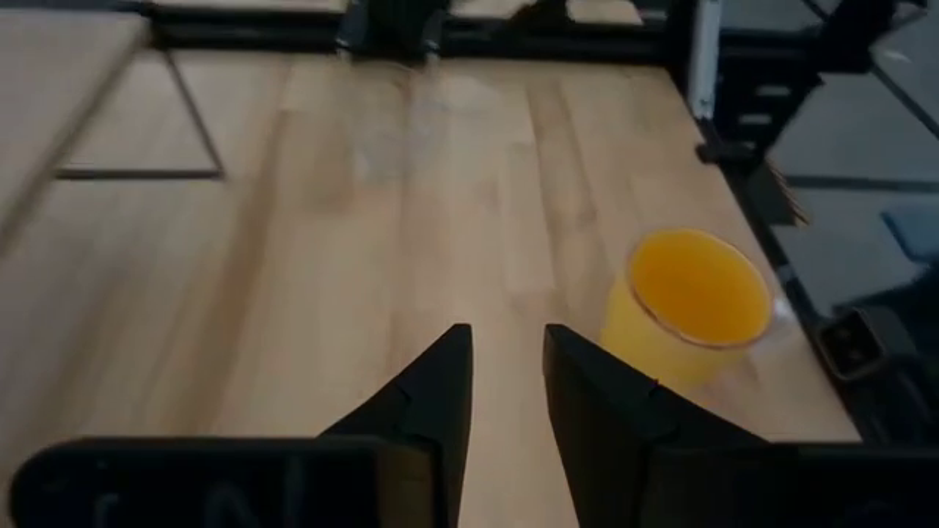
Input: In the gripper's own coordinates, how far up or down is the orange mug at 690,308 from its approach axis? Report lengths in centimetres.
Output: It's 8.5 centimetres down.
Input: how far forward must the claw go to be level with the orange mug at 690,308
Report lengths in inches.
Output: That'd be 8.3 inches.
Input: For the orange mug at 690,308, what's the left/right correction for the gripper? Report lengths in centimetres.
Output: Close to 14.3 centimetres right.
